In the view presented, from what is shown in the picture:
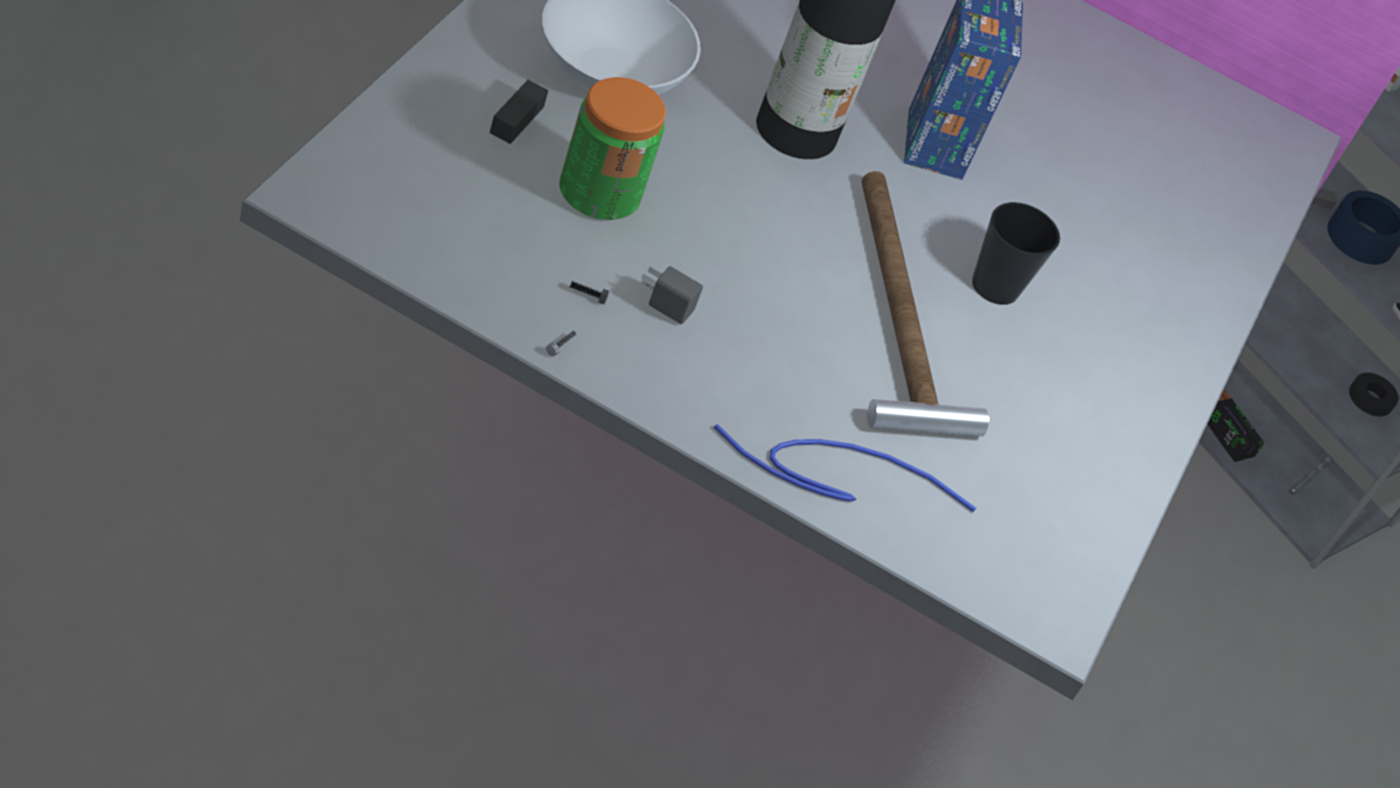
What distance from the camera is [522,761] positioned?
270.7cm

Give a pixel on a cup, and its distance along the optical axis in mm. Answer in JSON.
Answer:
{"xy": [1013, 251], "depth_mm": 2081}

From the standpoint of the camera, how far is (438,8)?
3.603 meters

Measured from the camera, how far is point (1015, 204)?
2123 mm

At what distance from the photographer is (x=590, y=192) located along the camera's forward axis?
2050 mm

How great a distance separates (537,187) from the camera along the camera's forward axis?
2088mm

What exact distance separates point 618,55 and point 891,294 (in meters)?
0.400

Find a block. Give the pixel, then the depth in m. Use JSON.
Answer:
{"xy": [518, 111], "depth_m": 2.117}

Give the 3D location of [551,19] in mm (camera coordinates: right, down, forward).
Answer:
(-151, -381, 2199)

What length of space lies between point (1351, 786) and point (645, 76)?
5.004 ft

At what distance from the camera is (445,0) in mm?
3621

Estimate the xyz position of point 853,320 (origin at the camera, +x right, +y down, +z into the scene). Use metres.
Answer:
(0.148, -0.071, 2.080)

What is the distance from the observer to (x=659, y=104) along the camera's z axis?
2.027m

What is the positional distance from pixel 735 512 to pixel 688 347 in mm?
1080

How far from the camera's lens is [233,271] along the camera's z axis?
3.112m

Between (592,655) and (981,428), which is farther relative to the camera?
(592,655)

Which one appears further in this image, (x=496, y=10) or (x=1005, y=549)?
(x=496, y=10)

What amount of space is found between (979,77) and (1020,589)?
54.6cm

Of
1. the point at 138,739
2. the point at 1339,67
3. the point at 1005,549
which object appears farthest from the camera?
the point at 138,739
